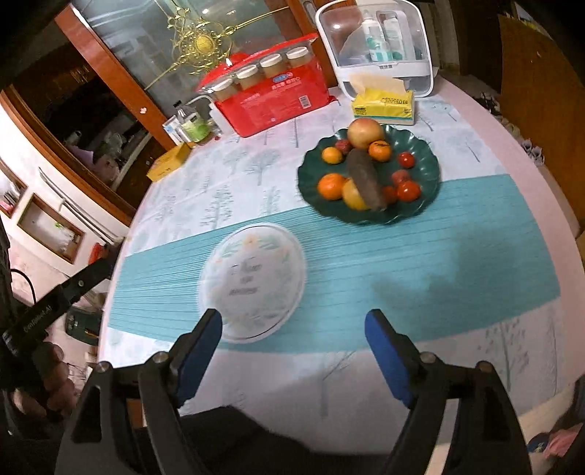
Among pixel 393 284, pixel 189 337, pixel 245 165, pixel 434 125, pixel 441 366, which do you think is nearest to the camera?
pixel 441 366

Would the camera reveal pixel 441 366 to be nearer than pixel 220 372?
Yes

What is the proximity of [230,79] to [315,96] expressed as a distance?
230mm

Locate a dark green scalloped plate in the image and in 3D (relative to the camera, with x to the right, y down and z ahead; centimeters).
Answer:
(426, 161), at (22.1, -15.0, 30.1)

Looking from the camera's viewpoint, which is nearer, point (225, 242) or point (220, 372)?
point (220, 372)

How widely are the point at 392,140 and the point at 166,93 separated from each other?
81.3 centimetres

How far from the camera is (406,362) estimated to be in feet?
0.23

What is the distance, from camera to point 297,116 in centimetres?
54.6

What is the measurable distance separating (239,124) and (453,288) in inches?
24.26

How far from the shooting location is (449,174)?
293 millimetres

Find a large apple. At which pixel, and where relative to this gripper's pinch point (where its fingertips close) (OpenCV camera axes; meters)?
[366, 132], offset (0.123, -0.238, 0.198)

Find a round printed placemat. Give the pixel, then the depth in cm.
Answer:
[252,281], 34.3 cm

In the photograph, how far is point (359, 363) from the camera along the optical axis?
0.760 ft

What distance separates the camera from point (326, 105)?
527mm

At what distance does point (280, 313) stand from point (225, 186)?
0.34 m

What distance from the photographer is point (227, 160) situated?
56.1cm

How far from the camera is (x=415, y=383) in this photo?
0.06 meters

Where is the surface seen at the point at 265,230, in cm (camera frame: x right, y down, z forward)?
(-4.9, -3.6, 38.3)

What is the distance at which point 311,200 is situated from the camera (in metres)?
0.34

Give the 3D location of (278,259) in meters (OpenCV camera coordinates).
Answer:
(-0.024, 0.013, 0.344)
